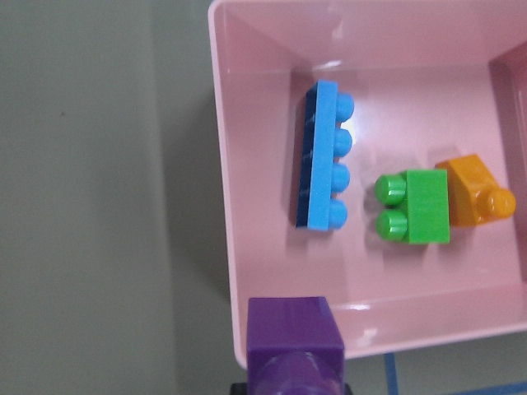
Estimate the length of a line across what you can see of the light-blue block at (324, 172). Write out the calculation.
Physical size ≈ 13.2 cm
Endpoints: (320, 230), (332, 81)
Size in pixels = √((332 − 320)² + (230 − 81)²) = 149 px
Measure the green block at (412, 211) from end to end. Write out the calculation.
Physical size ≈ 6.5 cm
Endpoints: (411, 169), (413, 243)
Size in pixels = √((413 − 411)² + (243 − 169)²) = 74 px
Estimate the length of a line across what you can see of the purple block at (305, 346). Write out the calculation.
Physical size ≈ 3.2 cm
Endpoints: (247, 346), (343, 346)
Size in pixels = 343 − 247 = 96 px
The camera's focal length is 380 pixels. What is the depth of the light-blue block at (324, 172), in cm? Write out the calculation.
Depth = focal length × physical size / size in pixels = 380 × 13.2 / 149 = 33.7 cm
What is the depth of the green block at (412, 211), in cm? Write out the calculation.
Depth = focal length × physical size / size in pixels = 380 × 6.5 / 74 = 33.4 cm
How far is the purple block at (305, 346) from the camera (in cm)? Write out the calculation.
Depth = focal length × physical size / size in pixels = 380 × 3.2 / 96 = 12.7 cm
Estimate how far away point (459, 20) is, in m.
0.314
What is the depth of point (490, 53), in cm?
37.8
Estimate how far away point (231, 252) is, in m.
0.249
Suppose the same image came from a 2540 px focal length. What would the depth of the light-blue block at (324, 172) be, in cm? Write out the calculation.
Depth = focal length × physical size / size in pixels = 2540 × 13.2 / 149 = 225.0 cm
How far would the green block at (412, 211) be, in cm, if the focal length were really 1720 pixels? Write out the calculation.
Depth = focal length × physical size / size in pixels = 1720 × 6.5 / 74 = 151.1 cm
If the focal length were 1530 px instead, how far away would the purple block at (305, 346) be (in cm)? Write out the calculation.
Depth = focal length × physical size / size in pixels = 1530 × 3.2 / 96 = 51.0 cm
